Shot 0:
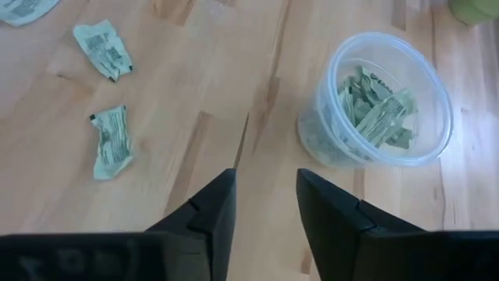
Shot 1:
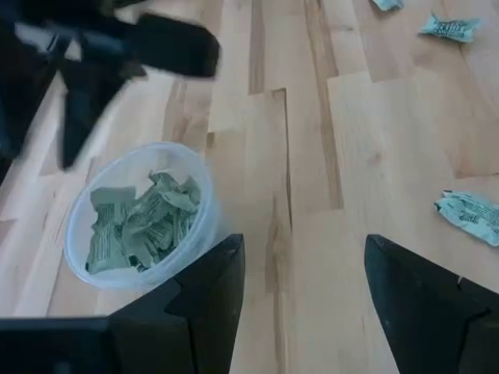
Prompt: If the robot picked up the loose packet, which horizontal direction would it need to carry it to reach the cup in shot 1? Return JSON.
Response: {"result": "left"}

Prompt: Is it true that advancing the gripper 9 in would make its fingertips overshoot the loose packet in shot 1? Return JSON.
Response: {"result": true}

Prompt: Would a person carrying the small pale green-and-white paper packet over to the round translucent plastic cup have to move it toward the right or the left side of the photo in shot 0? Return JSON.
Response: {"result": "right"}

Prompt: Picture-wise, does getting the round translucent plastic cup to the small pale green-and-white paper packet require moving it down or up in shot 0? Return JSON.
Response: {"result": "down"}

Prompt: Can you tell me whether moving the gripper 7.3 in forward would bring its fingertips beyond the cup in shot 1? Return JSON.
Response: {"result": true}

